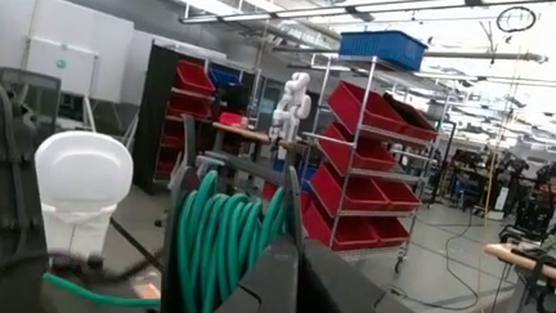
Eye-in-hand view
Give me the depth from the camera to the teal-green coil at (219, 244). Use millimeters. 105 millimeters.
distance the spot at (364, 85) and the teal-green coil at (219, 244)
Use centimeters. 341.0 centimeters.
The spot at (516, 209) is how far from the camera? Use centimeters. 533.2 centimeters.
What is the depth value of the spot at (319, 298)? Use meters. 0.079 meters.
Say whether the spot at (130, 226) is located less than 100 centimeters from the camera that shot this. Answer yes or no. No.
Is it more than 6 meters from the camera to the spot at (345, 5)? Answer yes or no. No.
